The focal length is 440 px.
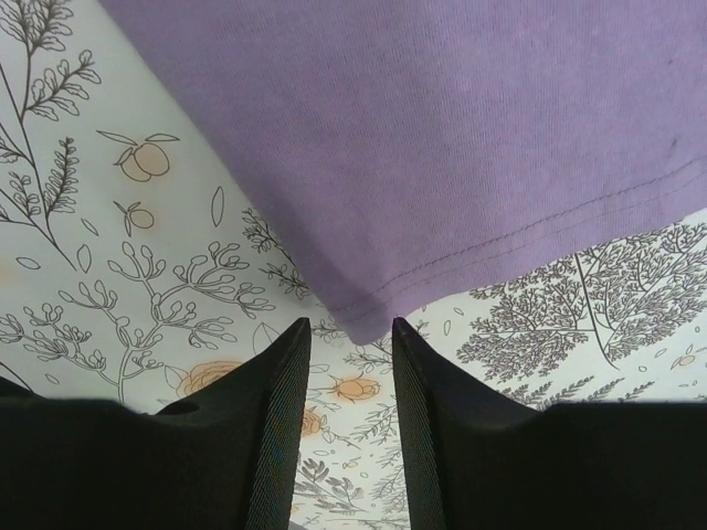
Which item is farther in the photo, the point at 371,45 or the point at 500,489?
the point at 371,45

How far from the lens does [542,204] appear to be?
0.458 feet

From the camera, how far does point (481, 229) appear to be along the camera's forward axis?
143 millimetres

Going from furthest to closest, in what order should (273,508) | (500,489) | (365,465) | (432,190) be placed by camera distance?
(365,465), (432,190), (273,508), (500,489)

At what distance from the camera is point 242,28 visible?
99mm

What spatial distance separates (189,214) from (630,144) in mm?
133

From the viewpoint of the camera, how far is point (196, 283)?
0.483 ft

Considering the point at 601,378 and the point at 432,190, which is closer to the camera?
the point at 432,190

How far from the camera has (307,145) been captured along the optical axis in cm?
11.9

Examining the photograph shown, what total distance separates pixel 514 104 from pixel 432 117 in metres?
0.023

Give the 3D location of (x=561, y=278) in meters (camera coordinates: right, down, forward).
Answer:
(0.079, 0.003, 0.164)

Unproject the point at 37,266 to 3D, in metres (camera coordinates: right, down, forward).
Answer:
(-0.100, -0.001, 0.136)

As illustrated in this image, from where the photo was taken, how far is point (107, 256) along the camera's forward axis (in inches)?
5.37

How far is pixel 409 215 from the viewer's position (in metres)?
0.137

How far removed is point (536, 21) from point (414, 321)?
0.107m

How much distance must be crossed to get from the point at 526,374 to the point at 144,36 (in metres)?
0.195

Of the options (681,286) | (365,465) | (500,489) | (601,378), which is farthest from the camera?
(365,465)

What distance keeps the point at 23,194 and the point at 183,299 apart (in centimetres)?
5.5

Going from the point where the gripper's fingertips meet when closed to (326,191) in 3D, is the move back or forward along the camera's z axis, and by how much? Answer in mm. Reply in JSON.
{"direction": "back", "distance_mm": 21}

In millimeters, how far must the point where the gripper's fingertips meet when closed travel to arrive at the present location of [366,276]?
18

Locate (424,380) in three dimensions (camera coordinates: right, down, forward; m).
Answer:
(0.015, 0.023, 0.090)

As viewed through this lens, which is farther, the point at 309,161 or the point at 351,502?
the point at 351,502

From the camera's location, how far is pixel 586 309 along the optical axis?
177 mm

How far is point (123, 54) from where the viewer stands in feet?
0.328

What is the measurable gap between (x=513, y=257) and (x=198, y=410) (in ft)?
0.383

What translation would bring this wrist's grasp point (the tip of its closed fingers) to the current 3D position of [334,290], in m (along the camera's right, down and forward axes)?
(-0.005, -0.012, 0.002)

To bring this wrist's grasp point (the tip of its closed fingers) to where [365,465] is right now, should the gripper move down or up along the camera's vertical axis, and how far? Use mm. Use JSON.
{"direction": "down", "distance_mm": 93}
